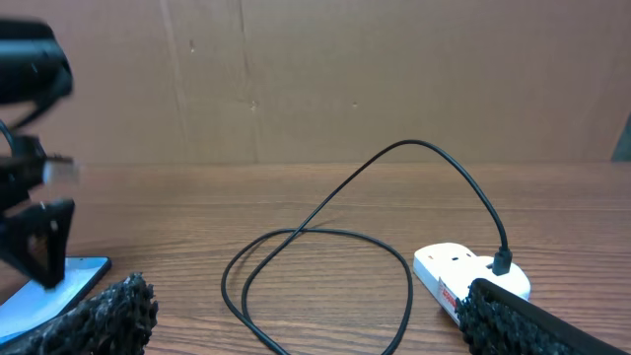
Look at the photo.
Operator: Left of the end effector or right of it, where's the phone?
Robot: Left
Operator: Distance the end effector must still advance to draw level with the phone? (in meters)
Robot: About 0.167 metres
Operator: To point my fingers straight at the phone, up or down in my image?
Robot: Down
